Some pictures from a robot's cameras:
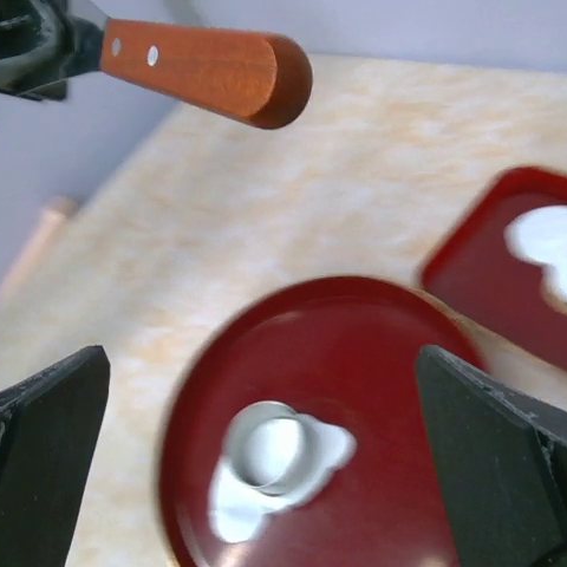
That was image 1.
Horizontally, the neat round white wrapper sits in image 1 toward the right.
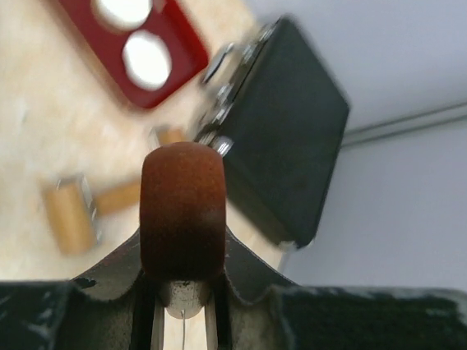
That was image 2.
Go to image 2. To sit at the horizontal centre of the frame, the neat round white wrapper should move right.
